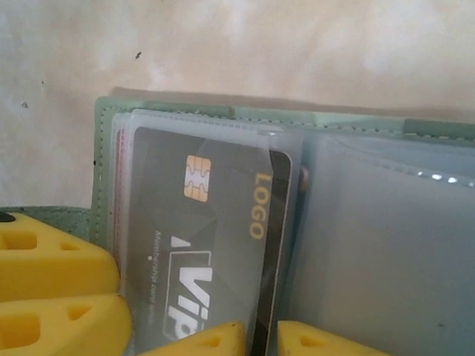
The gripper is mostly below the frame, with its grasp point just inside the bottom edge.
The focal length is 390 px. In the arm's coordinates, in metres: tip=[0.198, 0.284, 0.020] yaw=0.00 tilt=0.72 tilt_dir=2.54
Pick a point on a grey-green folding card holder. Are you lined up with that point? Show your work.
Grey-green folding card holder: pixel (435, 257)
Going straight down, the gripper lands at: (265, 338)
Gap right in the picture: about 0.037 m
Gap up in the picture: about 0.024 m
Picture right, in the arm's axes = (cos(yaw), sin(yaw)) = (cos(0.00), sin(0.00)) = (1.000, 0.000)
Picture up, in the arm's axes = (-sin(yaw), cos(yaw)) = (0.000, 1.000)
Move = gap right * picture right + gap up * picture up = 0.037 * (1.000, 0.000) + 0.024 * (0.000, 1.000) = (0.037, 0.024) m
Target = tip + move = (0.198, 0.284) + (0.037, 0.024) = (0.235, 0.308) m
Distance to move = sqrt(0.037^2 + 0.024^2) = 0.044 m
Lined up (within 0.02 m)? 0.044 >= 0.02, so no
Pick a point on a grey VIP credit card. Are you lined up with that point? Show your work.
Grey VIP credit card: pixel (210, 197)
Going straight down, the gripper lands at: (265, 338)
Gap right in the picture: about -0.016 m
Gap up in the picture: about 0.033 m
Picture right, in the arm's axes = (cos(yaw), sin(yaw)) = (cos(0.00), sin(0.00)) = (1.000, 0.000)
Picture up, in the arm's axes = (-sin(yaw), cos(yaw)) = (0.000, 1.000)
Move = gap right * picture right + gap up * picture up = -0.016 * (1.000, 0.000) + 0.033 * (0.000, 1.000) = (-0.016, 0.033) m
Target = tip + move = (0.198, 0.284) + (-0.016, 0.033) = (0.182, 0.317) m
Distance to move = sqrt((-0.016)^2 + 0.033^2) = 0.037 m
Lined up (within 0.02 m)? 0.037 >= 0.02, so no
